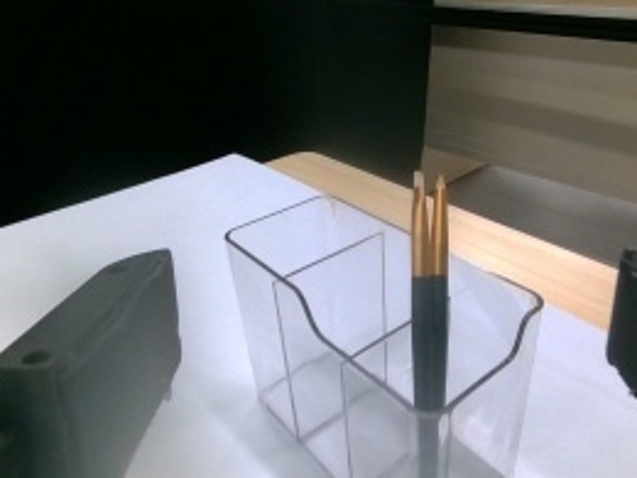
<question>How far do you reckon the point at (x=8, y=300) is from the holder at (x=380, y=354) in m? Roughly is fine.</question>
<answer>0.31 meters</answer>
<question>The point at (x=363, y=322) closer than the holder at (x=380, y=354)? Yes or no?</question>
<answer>No</answer>
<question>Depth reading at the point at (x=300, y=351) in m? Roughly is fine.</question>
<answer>0.21 meters</answer>
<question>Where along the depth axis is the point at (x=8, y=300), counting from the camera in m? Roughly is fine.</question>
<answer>0.39 meters</answer>
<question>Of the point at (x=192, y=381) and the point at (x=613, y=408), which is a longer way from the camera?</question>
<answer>The point at (x=192, y=381)</answer>
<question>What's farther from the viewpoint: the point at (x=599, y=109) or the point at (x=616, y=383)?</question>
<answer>The point at (x=599, y=109)</answer>
